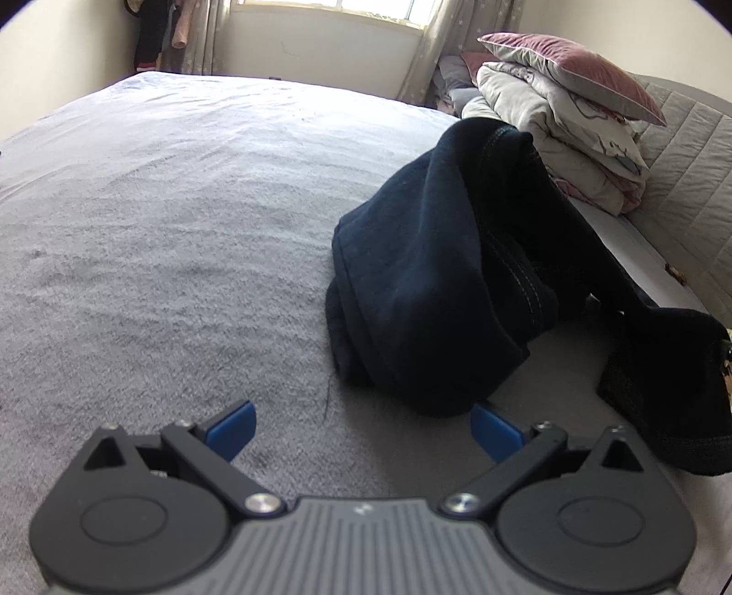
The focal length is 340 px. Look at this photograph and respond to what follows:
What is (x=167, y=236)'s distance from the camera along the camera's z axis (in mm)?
265

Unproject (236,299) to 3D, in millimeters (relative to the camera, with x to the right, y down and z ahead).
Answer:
(-91, -17, 235)

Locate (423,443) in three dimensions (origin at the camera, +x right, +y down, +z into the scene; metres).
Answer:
(0.035, 0.071, 0.189)

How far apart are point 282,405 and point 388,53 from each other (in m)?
2.45

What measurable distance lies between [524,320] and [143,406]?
225 millimetres

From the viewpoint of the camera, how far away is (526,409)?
0.22 meters

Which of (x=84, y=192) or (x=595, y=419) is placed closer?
(x=595, y=419)

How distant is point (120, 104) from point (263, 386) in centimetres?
101.6

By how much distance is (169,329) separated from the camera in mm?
201

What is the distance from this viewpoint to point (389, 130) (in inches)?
29.20

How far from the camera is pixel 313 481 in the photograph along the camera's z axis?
16.0cm

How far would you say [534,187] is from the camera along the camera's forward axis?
210 mm

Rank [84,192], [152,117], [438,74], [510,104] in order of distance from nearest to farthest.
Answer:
[84,192] → [152,117] → [510,104] → [438,74]

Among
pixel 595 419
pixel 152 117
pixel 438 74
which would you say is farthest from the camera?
pixel 438 74

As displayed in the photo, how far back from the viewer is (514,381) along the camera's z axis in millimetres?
242

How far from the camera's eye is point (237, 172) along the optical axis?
0.38 m

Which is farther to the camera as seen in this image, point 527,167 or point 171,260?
point 171,260

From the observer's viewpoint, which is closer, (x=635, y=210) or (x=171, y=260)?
(x=171, y=260)

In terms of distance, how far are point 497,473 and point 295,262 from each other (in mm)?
243

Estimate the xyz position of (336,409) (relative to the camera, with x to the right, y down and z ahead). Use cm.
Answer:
(-1.6, 5.0, 19.3)

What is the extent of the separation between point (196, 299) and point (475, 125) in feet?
0.76

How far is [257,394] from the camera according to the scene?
190mm

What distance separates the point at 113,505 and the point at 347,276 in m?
0.19
